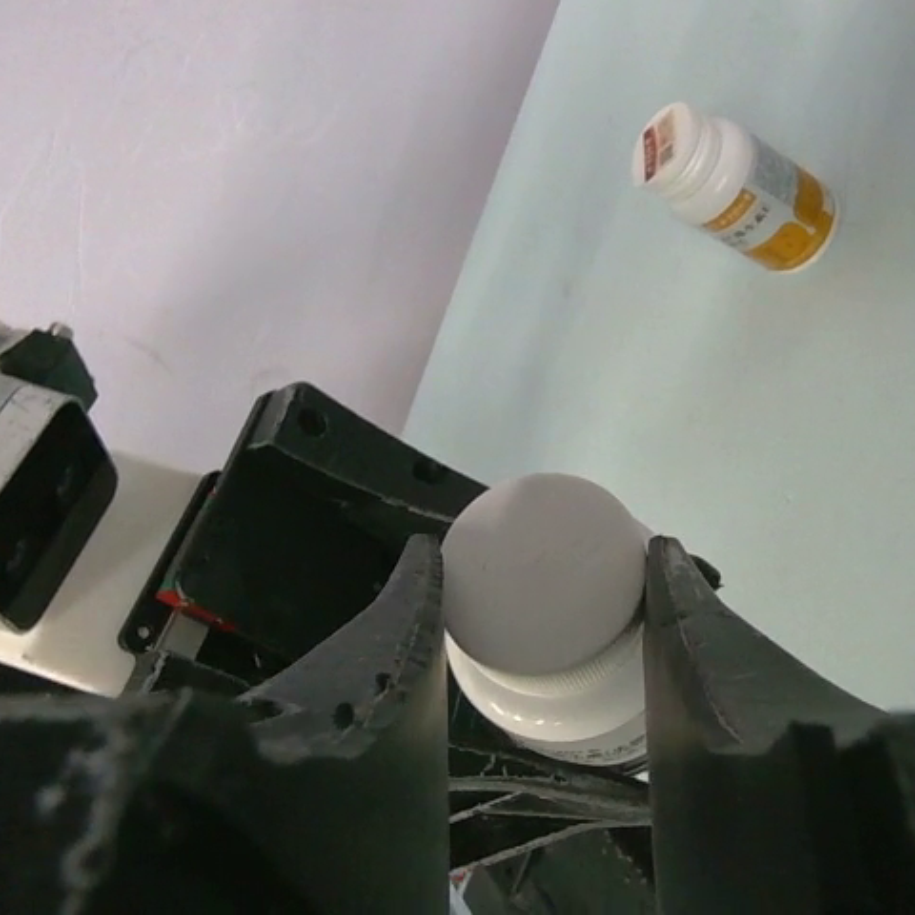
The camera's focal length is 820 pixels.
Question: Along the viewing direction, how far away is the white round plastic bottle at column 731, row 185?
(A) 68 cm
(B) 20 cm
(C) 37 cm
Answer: C

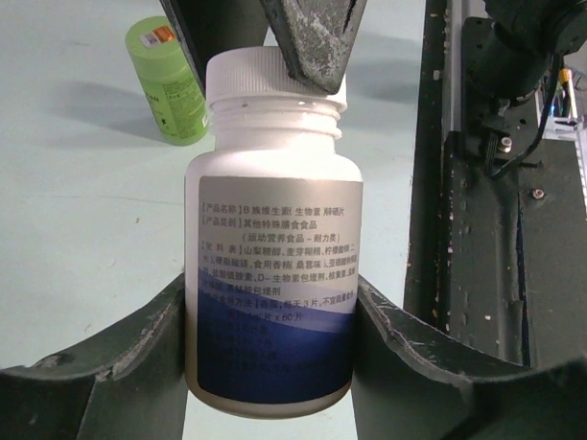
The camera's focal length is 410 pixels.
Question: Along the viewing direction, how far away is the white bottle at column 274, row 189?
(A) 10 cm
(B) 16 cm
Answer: A

